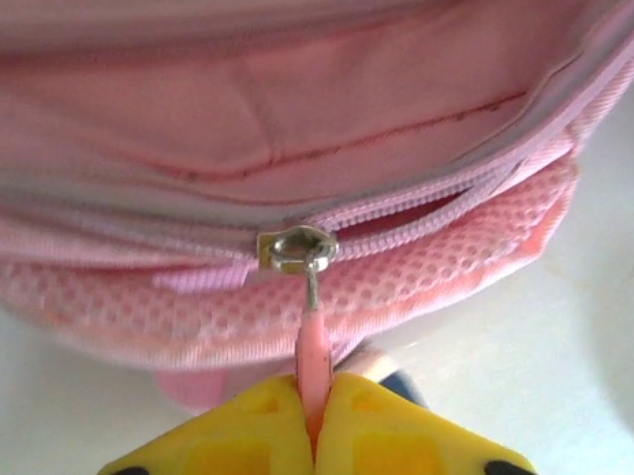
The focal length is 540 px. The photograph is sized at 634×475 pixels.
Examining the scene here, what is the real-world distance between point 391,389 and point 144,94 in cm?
11.3

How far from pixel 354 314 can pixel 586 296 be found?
0.364ft

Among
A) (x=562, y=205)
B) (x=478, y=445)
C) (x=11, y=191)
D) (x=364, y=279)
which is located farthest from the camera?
(x=562, y=205)

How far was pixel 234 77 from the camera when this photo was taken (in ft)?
0.529

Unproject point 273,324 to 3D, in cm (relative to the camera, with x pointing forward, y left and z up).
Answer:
(15.0, 1.2, -2.4)

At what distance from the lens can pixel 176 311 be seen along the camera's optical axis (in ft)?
0.479

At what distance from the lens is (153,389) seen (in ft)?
0.543

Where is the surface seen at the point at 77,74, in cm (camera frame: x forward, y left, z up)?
(15.0, 6.9, 4.7)

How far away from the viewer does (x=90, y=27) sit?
0.144m

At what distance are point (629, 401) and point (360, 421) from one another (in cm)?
19.7

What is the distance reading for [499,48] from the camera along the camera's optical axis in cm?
18.0

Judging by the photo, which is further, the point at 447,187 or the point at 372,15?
the point at 372,15

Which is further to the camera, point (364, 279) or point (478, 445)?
point (364, 279)

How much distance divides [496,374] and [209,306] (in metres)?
0.115

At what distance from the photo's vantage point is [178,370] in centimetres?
16.1

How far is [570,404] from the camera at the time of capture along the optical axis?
0.707ft

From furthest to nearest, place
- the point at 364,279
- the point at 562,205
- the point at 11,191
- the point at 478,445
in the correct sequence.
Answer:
the point at 562,205 → the point at 364,279 → the point at 11,191 → the point at 478,445

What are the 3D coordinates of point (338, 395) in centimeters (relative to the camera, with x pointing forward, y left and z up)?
(8.4, -0.3, -2.4)

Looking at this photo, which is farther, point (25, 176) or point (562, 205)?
point (562, 205)

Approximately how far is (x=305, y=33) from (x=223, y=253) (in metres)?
0.076

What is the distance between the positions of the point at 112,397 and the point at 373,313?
3.23 inches

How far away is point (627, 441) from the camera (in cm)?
22.7

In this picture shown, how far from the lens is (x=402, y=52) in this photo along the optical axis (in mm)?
174
